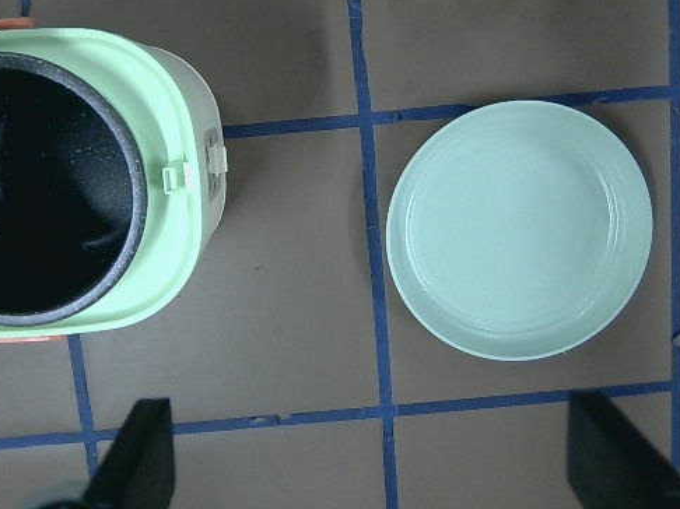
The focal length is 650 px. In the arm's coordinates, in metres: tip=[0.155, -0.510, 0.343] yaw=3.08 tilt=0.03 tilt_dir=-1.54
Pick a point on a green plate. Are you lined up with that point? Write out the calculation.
Green plate: pixel (521, 221)
Spot straight below the gripper: (335, 209)
Gap right in the image ≈ 0.143 m
Gap up in the image ≈ -0.011 m
Image right, in the arm's axes = (cos(yaw), sin(yaw)) = (cos(3.08), sin(3.08)) = (-0.998, 0.062)
Image up, in the arm's axes = (-sin(yaw), cos(yaw)) = (-0.062, -0.998)
Move = gap right · image right + gap up · image up = 0.143 · (-0.998, 0.062) + (-0.011) · (-0.062, -0.998) = (-0.142, 0.020) m
New position = tip + move = (0.155, -0.510) + (-0.142, 0.020) = (0.013, -0.490) m
Length of the move = √((-0.142)² + 0.020²) = 0.143 m
Lined up (within 0.02 m)? 0.143 ≥ 0.02, so no
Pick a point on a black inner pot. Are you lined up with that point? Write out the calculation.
Black inner pot: pixel (9, 186)
Spot straight below the gripper: (335, 209)
Gap right in the image ≈ -0.222 m
Gap up in the image ≈ 0.031 m
Image right, in the arm's axes = (cos(yaw), sin(yaw)) = (cos(3.08), sin(3.08)) = (-0.998, 0.062)
Image up, in the arm's axes = (-sin(yaw), cos(yaw)) = (-0.062, -0.998)
Move = gap right · image right + gap up · image up = -0.222 · (-0.998, 0.062) + 0.031 · (-0.062, -0.998) = (0.220, -0.045) m
New position = tip + move = (0.155, -0.510) + (0.220, -0.045) = (0.375, -0.555) m
Length of the move = √(0.220² + (-0.045)²) = 0.225 m
Lined up (within 0.02 m)? 0.225 ≥ 0.02, so no
